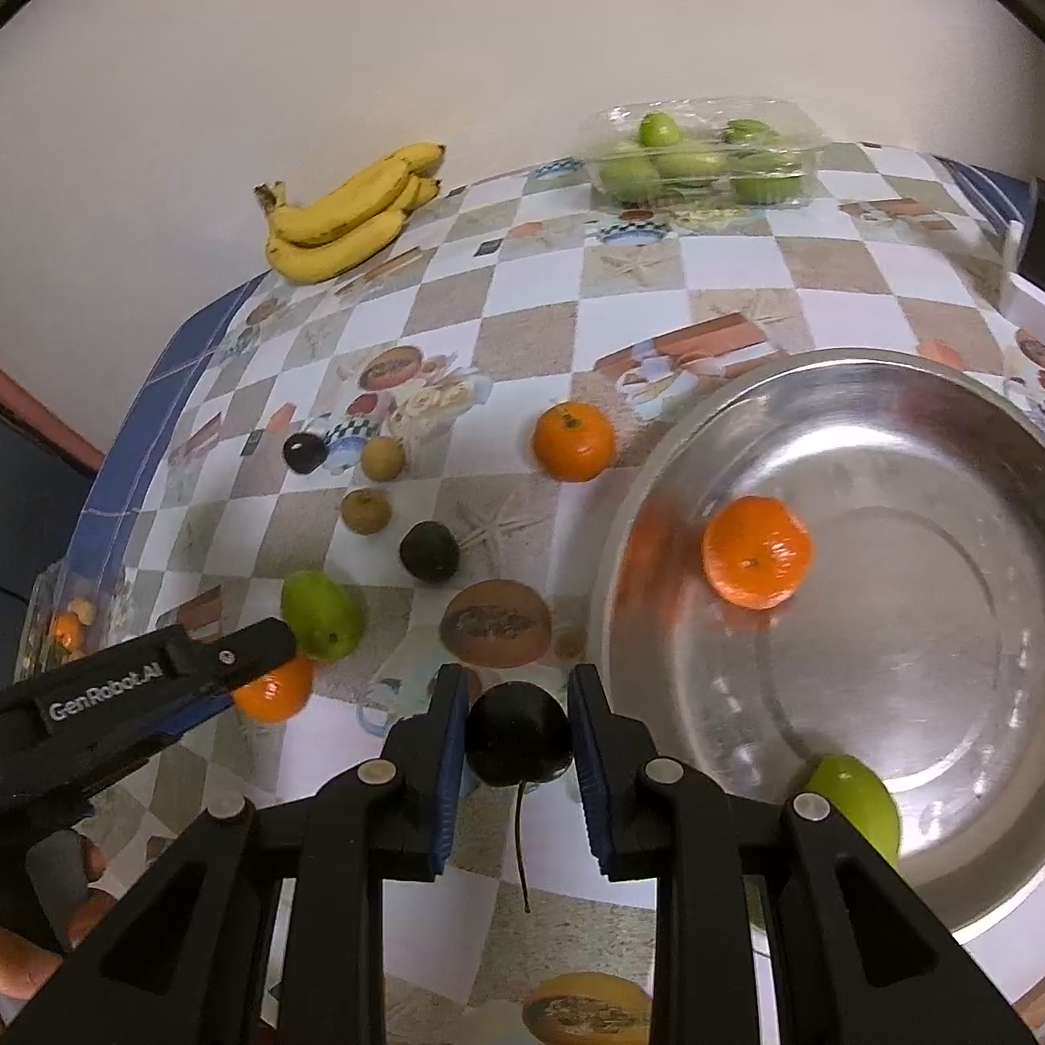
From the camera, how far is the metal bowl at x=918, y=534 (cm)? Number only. 15.4
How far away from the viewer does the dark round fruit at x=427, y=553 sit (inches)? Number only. 8.6
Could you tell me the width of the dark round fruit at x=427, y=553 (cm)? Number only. 2.8
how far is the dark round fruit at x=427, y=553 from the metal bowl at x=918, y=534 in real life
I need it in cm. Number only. 21.7
